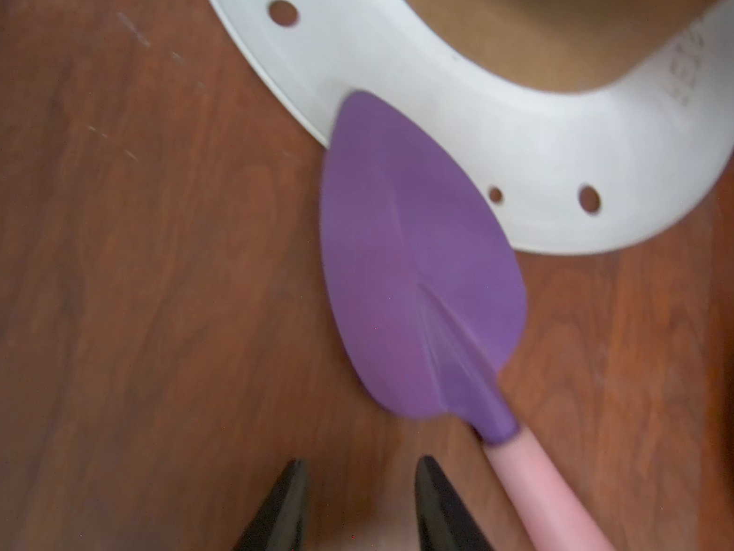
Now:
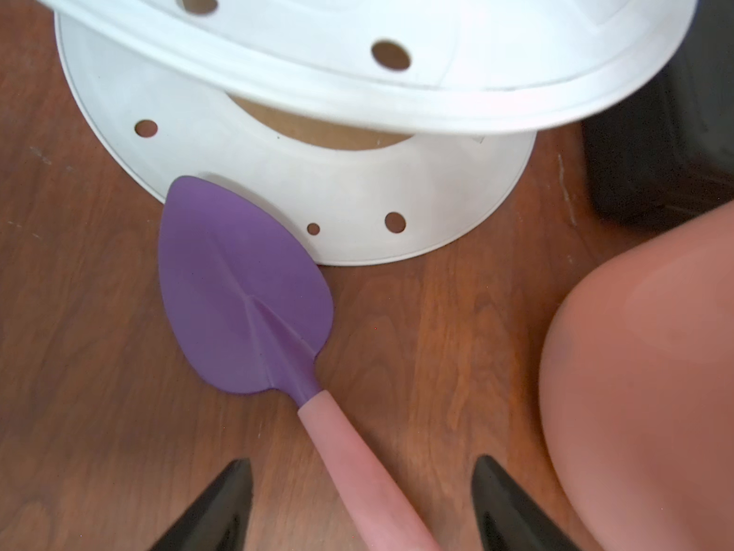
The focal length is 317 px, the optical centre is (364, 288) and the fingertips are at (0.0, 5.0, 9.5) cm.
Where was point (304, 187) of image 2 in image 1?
[484, 134]
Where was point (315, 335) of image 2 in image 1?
[503, 344]
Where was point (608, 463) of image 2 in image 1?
out of view
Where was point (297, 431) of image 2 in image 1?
[470, 471]
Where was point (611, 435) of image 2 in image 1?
out of view
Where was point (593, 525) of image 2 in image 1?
out of view
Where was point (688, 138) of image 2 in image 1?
out of view
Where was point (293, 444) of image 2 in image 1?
[466, 487]
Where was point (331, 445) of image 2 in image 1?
[551, 509]
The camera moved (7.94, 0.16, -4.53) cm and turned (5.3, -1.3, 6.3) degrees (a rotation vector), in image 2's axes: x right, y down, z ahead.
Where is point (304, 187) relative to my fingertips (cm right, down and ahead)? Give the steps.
In image 1: (484, 134)
Lens distortion: small
Without the rotation = (484, 134) rotated by (-5.3, 1.3, -6.3) degrees = (472, 156)
Shift in x = 472 - 304 = 168 px
Pixels from centre = 472 - 364 = 108 px
Depth = (focal length * move right - pixels from centre * move ahead) / shift = (317 * 7.94 - 108 * (-4.53)) / 168 = (2516.98 - (-489.24)) / 168 = 3006.22 / 168 = 17.9 cm
Right of the camera ~ -3.4 cm
Down from the camera ~ -5.4 cm
From the fingertips = (right, down, depth) - fingertips = (-3.4, -5.4, 17.9) - (0.0, 5.0, 9.5) = (-3.4, -10.4, 8.4) cm
If I closed now, would that point be between the fingertips? no
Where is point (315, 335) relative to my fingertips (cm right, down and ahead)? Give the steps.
In image 1: (503, 344)
Lens distortion: small
Without the rotation = (503, 344) rotated by (-5.3, 1.3, -6.3) degrees = (522, 359)
Shift in x = 522 - 315 = 207 px
Pixels from centre = 522 - 364 = 158 px
Depth = (focal length * move right - pixels from centre * move ahead) / shift = (317 * 7.94 - 158 * (-4.53)) / 207 = (2516.98 - (-715.74)) / 207 = 3232.72 / 207 = 15.6 cm
Right of the camera = (x - centre x) * depth / focal length = (315 - 364) * 15.6 / 317 = -2.4 cm
Down from the camera = (y - centre y) * depth / focal length = (335 - 288) * 15.6 / 317 = 2.3 cm
From the fingertips = (right, down, depth) - fingertips = (-2.4, 2.3, 15.6) - (0.0, 5.0, 9.5) = (-2.4, -2.7, 6.1) cm
If I closed now, would that point be between the fingertips? no
